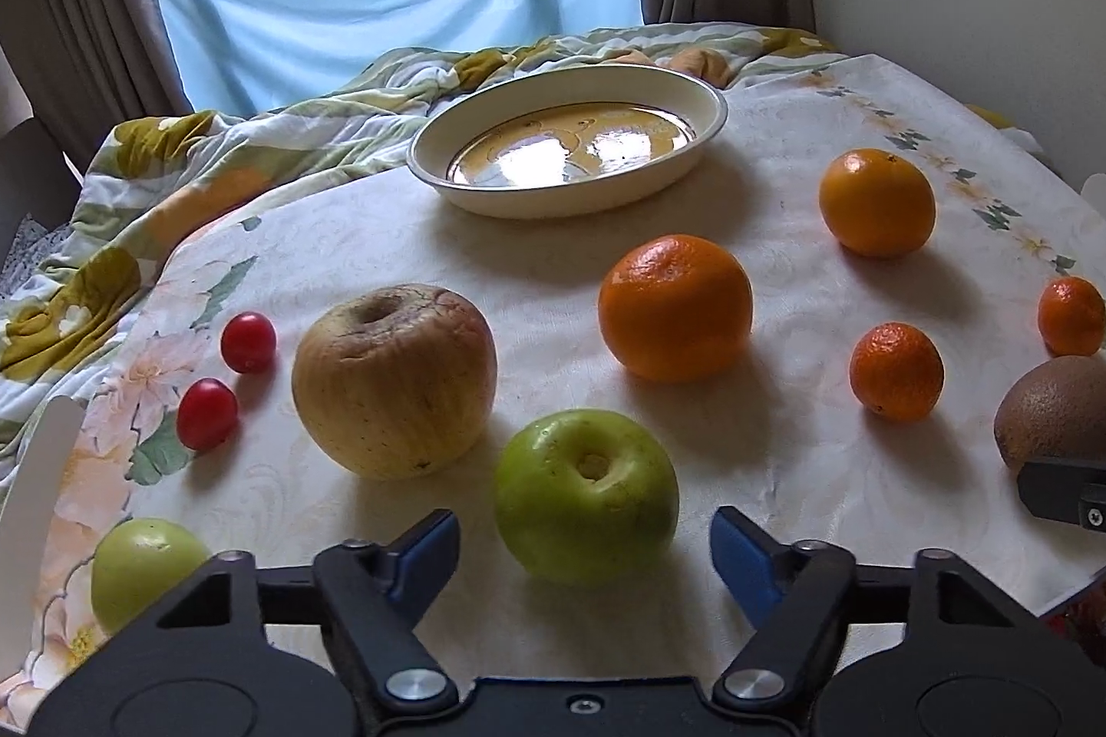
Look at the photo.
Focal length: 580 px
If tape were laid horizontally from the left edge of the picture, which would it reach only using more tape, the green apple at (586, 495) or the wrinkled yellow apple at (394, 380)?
The green apple.
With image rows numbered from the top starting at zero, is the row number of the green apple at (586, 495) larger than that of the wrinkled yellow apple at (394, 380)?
Yes.
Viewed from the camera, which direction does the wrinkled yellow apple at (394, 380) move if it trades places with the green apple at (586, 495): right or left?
Right.
